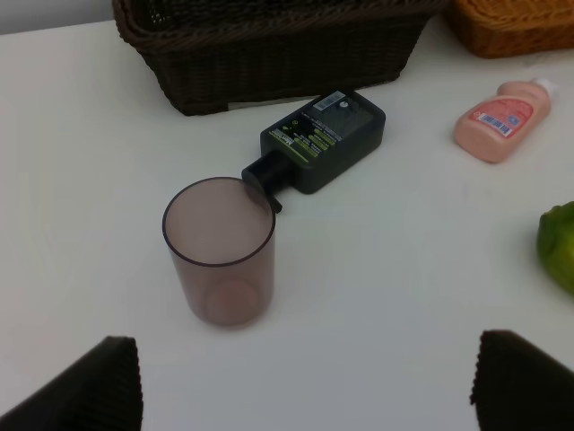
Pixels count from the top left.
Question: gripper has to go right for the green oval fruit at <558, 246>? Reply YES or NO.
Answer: YES

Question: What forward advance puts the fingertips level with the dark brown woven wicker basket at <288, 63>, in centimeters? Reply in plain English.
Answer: The approach-axis offset between the TCP and the dark brown woven wicker basket at <288, 63> is 41.6 cm.

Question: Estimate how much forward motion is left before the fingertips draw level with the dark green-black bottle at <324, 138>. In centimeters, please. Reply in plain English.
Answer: Along the gripper's pointing direction, the dark green-black bottle at <324, 138> lies ahead of the fingertips by 34.7 cm.

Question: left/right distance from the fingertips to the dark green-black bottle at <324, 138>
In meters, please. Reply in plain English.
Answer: The TCP must translate sideways to align with the dark green-black bottle at <324, 138>, by 0.026 m right.

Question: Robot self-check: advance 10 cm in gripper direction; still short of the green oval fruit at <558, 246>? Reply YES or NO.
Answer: YES

